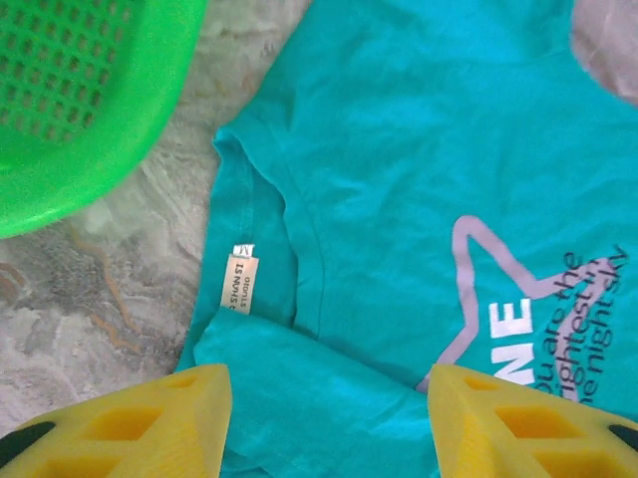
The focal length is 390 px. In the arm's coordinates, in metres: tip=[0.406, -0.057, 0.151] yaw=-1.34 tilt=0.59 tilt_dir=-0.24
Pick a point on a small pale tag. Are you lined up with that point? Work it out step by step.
Small pale tag: at (242, 266)
Going straight down, the gripper lands at: (263, 321)
Gap right in the image ≈ -0.011 m
Gap up in the image ≈ 0.028 m
Image right, in the arm's axes = (cos(yaw), sin(yaw)) = (cos(-1.34), sin(-1.34)) = (0.229, -0.973)
Image up, in the arm's axes = (-sin(yaw), cos(yaw)) = (0.973, 0.229)
Move = gap right × image right + gap up × image up = -0.011 × (0.229, -0.973) + 0.028 × (0.973, 0.229) = (0.025, 0.017) m
Goal = tip + move = (0.406, -0.057) + (0.025, 0.017) = (0.431, -0.040) m
Length of the move = √(0.025² + 0.017²) = 0.030 m
Lined up (within 0.02 m)? 0.030 ≥ 0.02, so no
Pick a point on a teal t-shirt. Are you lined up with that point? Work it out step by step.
Teal t-shirt: at (429, 174)
Going straight down, the gripper lands at: (263, 321)
Gap right in the image ≈ 0.101 m
Gap up in the image ≈ 0.086 m
Image right, in the arm's axes = (cos(yaw), sin(yaw)) = (cos(-1.34), sin(-1.34)) = (0.229, -0.973)
Image up, in the arm's axes = (-sin(yaw), cos(yaw)) = (0.973, 0.229)
Move = gap right × image right + gap up × image up = 0.101 × (0.229, -0.973) + 0.086 × (0.973, 0.229) = (0.107, -0.079) m
Goal = tip + move = (0.406, -0.057) + (0.107, -0.079) = (0.513, -0.136) m
Length of the move = √(0.107² + (-0.079)²) = 0.133 m
Lined up (within 0.02 m)? 0.133 ≥ 0.02, so no
